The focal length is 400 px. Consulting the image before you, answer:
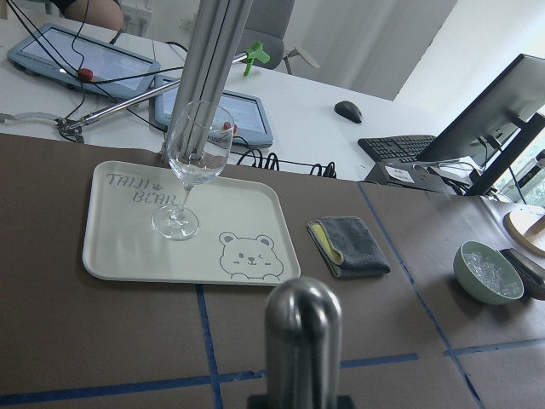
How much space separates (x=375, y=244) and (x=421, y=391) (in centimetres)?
25.6

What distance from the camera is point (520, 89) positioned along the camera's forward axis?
965mm

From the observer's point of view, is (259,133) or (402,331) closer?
(402,331)

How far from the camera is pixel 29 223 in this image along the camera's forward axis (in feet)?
1.656

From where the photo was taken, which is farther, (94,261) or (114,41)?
(114,41)

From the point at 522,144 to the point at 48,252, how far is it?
1.127 meters

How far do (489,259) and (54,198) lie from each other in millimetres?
783

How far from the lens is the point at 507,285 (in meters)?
0.756

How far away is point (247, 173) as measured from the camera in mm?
755

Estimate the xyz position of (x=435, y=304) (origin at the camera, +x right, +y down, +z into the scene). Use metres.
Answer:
(0.285, 0.171, 0.695)

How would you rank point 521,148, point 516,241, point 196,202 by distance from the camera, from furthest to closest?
point 521,148 > point 516,241 > point 196,202

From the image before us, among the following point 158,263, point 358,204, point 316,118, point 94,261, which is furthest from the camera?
point 316,118

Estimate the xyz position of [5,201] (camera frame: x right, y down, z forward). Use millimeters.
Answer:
(-348, -7, 514)

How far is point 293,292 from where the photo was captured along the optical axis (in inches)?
4.95

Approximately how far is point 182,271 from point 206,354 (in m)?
0.118

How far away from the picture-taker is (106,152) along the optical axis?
65.1 centimetres

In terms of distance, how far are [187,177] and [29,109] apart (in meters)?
0.523

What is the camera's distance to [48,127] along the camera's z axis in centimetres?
78.7

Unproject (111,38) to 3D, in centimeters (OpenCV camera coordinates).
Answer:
(-46.0, -47.8, 112.4)

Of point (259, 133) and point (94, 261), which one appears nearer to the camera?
point (94, 261)

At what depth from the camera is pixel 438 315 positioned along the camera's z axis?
67.8 centimetres

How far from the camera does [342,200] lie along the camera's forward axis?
0.815 metres

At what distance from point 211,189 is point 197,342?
28.2 cm
